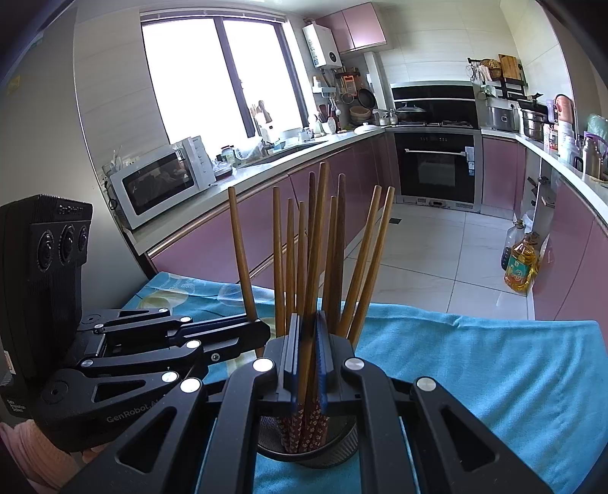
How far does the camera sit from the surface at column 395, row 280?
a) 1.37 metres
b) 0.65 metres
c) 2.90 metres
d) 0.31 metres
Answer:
a)
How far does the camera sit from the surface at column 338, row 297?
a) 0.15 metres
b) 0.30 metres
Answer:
a)
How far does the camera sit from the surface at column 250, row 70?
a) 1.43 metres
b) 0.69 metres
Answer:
a)
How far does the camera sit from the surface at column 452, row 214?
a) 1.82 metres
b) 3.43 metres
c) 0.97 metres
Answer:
a)
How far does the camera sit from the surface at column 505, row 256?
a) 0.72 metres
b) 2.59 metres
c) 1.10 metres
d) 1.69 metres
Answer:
c)
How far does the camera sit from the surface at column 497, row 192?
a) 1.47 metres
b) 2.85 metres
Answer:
a)
